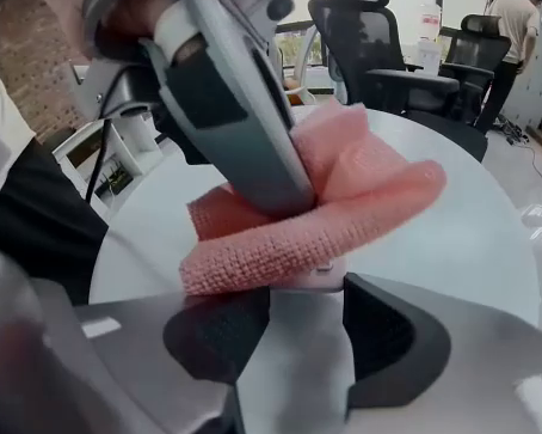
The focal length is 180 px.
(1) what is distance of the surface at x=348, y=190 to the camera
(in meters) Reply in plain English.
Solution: The surface at x=348, y=190 lies at roughly 0.078 meters from the camera.
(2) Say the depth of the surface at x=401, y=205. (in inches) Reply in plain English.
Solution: The surface at x=401, y=205 lies at roughly 2.6 inches from the camera.
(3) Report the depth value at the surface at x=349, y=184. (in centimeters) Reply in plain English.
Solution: In camera coordinates, the surface at x=349, y=184 has a depth of 7.7 centimeters.
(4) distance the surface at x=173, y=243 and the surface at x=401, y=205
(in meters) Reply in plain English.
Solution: The surface at x=401, y=205 lies at a distance from the surface at x=173, y=243 of about 0.200 meters.
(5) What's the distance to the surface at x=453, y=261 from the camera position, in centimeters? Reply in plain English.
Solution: From the lens, the surface at x=453, y=261 is about 10.3 centimeters away.
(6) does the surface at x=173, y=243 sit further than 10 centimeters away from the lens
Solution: yes
